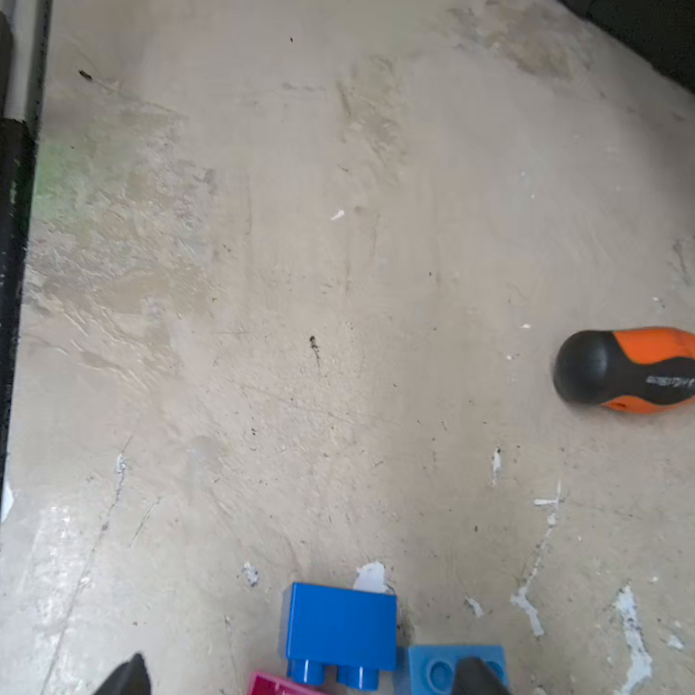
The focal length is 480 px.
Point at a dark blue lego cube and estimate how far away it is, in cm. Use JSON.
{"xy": [335, 621], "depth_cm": 13.8}
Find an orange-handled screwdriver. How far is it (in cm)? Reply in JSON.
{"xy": [640, 371], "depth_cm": 18.8}
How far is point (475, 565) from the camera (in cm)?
18.1
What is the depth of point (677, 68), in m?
0.31
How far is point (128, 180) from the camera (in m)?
0.23
